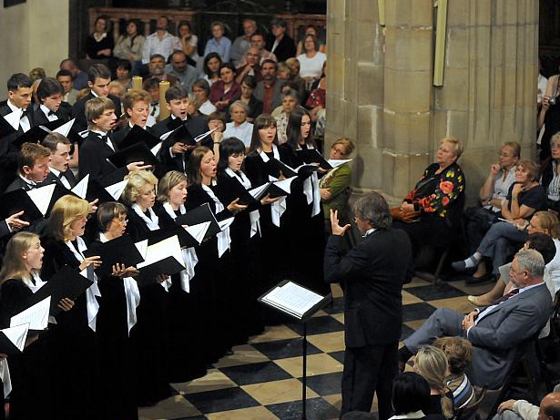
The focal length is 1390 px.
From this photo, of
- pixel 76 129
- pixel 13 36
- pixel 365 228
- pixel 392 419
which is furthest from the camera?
pixel 13 36

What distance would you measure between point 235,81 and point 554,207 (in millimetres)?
4319

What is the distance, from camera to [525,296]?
27.8 feet

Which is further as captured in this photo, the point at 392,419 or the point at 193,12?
the point at 193,12

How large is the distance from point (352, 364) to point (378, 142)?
4.01 m

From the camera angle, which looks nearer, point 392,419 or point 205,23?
point 392,419

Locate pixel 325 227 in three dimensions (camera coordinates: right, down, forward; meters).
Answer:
(0.40, 0.15, 12.25)

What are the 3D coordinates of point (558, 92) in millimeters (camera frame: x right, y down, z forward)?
(2589, -1092, 12971)

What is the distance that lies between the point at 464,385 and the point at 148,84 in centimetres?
570

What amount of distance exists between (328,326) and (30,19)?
8386mm

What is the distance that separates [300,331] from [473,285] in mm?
1772

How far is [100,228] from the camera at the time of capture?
825 centimetres

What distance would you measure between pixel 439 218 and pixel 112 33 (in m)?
7.33

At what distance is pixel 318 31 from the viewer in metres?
16.9

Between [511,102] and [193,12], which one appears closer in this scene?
[511,102]

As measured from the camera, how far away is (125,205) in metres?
8.73

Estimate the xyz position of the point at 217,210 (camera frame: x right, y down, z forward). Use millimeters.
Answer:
(-432, 0, 9548)

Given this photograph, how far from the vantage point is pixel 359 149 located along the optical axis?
12.0m

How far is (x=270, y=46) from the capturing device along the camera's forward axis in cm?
1646

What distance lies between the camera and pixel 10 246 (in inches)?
292

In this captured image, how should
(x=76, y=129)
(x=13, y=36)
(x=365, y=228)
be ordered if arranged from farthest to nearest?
1. (x=13, y=36)
2. (x=76, y=129)
3. (x=365, y=228)

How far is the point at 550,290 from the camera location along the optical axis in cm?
942

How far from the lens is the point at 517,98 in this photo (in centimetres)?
1162
